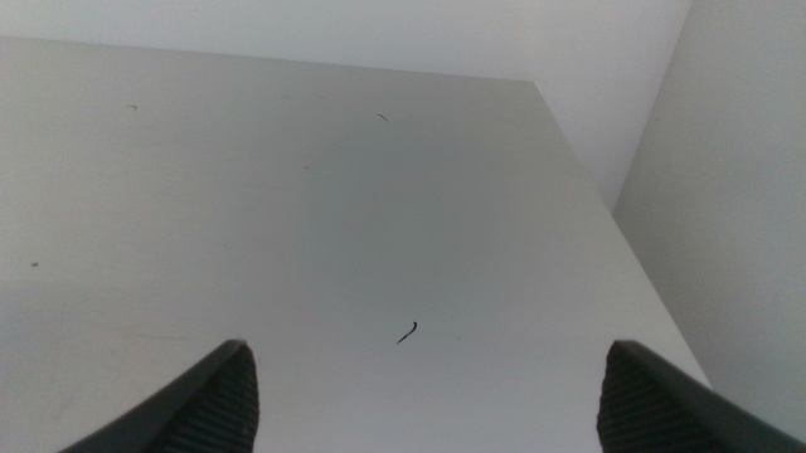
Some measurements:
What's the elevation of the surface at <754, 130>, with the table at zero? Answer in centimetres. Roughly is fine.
3 cm.
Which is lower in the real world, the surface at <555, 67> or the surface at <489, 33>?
The surface at <555, 67>.
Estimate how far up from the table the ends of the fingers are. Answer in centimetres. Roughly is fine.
12 cm.
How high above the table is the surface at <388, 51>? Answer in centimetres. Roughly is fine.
2 cm.
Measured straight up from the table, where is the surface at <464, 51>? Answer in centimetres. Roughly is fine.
3 cm.
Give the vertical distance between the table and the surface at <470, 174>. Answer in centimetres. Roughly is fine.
0 cm.
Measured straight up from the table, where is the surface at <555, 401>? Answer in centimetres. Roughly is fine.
0 cm.
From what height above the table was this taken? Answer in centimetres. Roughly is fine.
22 cm.
